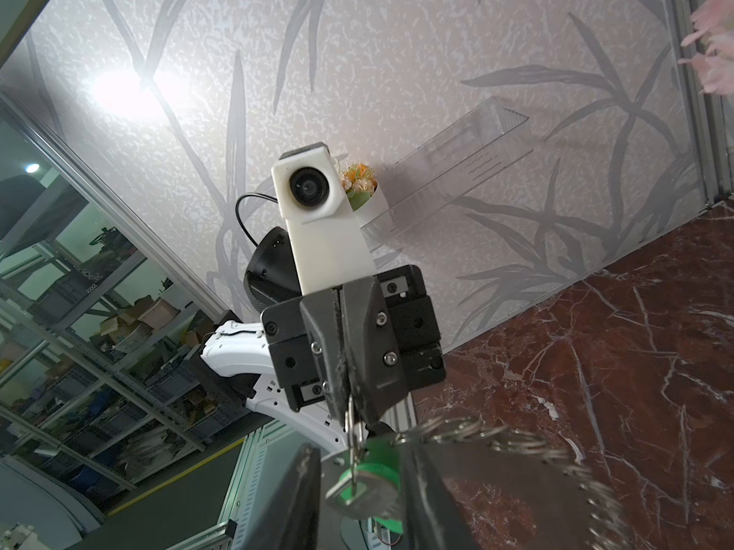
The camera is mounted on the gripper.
**Question:** Camera-wise, pixel column 523, row 76 or pixel column 173, row 247, which is closer?
**Answer:** pixel column 523, row 76

**Question:** nearer the camera? pixel column 336, row 322 or pixel column 642, row 402
**Answer:** pixel column 336, row 322

**Question:** Between pixel column 223, row 348 and pixel column 726, row 158, which is nearer the lens?
**Answer:** pixel column 223, row 348

**Question:** Along the viewing direction, how far away is pixel column 507, row 100 in m? No need to be exact.
**Answer:** 0.59 m

